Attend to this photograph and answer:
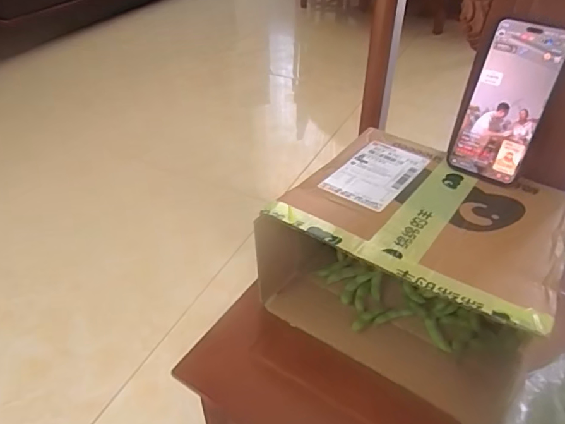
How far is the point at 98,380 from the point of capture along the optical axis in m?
0.93

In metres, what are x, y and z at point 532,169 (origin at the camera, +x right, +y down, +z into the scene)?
(0.266, -0.046, 0.478)

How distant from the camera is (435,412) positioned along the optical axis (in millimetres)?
434

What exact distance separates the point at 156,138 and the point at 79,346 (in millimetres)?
1175

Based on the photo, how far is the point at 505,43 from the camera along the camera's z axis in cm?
44.4

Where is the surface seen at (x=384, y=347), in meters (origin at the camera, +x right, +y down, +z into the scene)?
(0.110, 0.145, 0.493)

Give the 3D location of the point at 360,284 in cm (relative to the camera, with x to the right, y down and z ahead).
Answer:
(8.9, 8.2, 51.6)

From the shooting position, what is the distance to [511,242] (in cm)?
40.6

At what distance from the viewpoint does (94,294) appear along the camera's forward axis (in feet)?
3.50

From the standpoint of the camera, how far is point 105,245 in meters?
1.17

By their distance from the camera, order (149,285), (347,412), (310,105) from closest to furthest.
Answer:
(347,412) → (149,285) → (310,105)

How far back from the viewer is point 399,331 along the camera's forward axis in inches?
19.26

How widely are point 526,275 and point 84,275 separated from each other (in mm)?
997

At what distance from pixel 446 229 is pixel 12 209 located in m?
1.31

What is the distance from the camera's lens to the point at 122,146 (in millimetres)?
1931

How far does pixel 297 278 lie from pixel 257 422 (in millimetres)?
149

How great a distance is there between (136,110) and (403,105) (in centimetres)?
112.3

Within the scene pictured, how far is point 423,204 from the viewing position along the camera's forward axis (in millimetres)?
445

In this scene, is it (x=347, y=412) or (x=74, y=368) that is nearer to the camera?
(x=347, y=412)

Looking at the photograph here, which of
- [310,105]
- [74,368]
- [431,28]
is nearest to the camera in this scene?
[74,368]

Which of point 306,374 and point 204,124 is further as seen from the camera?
point 204,124

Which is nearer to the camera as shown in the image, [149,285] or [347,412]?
[347,412]

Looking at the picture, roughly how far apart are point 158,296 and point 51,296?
0.24 metres
